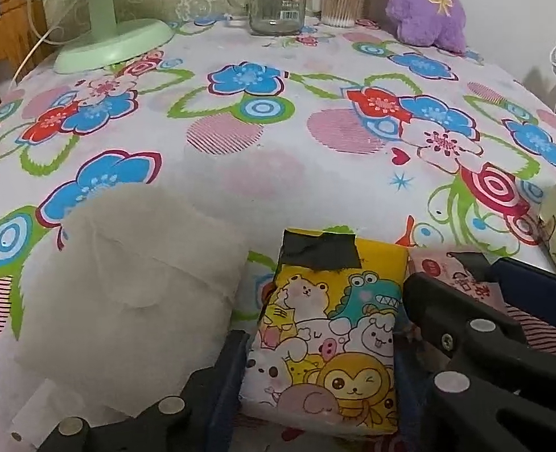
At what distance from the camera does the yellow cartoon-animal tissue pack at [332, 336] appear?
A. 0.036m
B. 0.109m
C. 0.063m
B
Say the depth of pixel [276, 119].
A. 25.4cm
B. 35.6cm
A
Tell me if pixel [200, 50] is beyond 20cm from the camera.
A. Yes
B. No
A
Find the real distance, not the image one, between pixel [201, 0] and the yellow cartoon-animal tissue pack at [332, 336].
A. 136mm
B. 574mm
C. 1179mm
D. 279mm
B
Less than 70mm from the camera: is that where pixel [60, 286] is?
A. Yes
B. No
B
